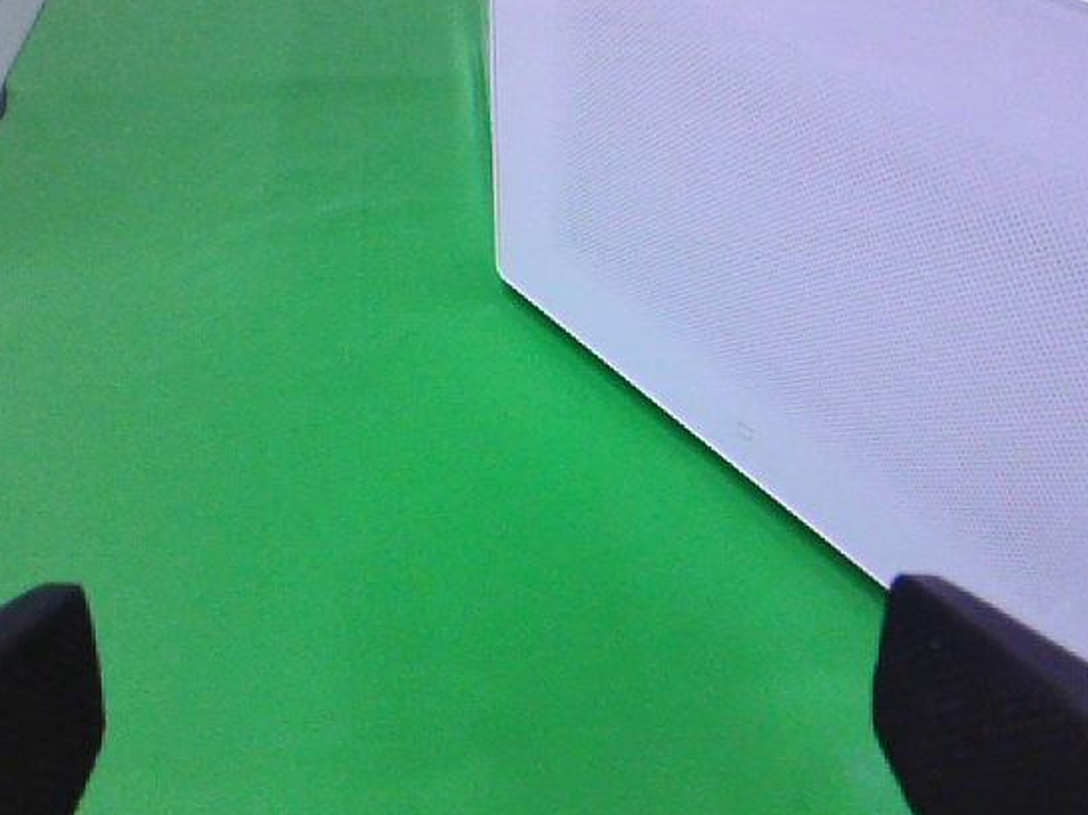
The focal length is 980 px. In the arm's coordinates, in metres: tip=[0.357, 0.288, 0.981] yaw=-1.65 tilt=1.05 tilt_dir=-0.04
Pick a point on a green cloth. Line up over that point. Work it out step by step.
Green cloth: at (459, 638)
Going straight down, the gripper lands: below the picture
Offset right in the picture ≈ -0.023 m
Offset up in the picture ≈ 0.130 m
Picture right, in the arm's axes = (cos(yaw), sin(yaw)) = (cos(-1.65), sin(-1.65)) = (-0.079, -0.997)
Picture up, in the arm's axes = (-sin(yaw), cos(yaw)) = (0.997, -0.079)
Move = offset right × picture right + offset up × picture up = -0.023 × (-0.079, -0.997) + 0.130 × (0.997, -0.079) = (0.131, 0.013) m
New position = tip + move = (0.357, 0.288) + (0.131, 0.013) = (0.488, 0.301) m
Distance to move = √(0.131² + 0.013²) = 0.132 m
Lined up to begin with (within 0.02 m)? 0.132 ≥ 0.02, so no
